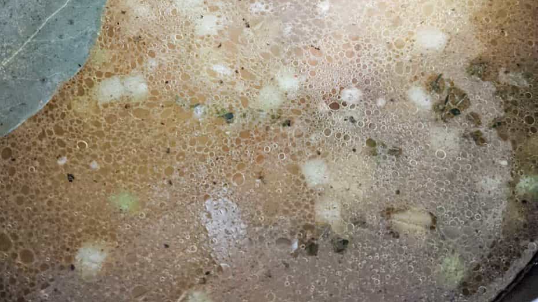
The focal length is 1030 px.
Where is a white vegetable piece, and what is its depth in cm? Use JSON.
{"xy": [122, 88], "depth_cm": 33.9}
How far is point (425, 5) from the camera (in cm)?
36.2
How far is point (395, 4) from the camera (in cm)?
36.2
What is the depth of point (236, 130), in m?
0.34
